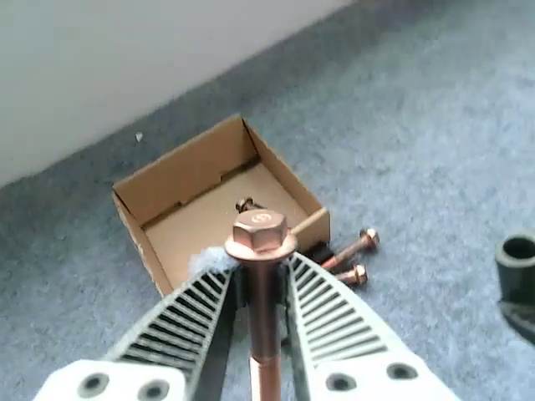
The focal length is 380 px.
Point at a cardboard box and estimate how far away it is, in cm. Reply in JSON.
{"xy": [180, 170], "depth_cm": 39.0}
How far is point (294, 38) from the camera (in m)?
0.544
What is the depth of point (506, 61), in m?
0.450
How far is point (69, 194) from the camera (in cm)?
44.9
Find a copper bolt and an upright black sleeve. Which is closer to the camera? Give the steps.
Copper bolt: pixel (260, 251), depth ~ 11.1 cm
Upright black sleeve: pixel (516, 266), depth ~ 14.2 cm
Comparison: 11.1 < 14.2
Closer: copper bolt
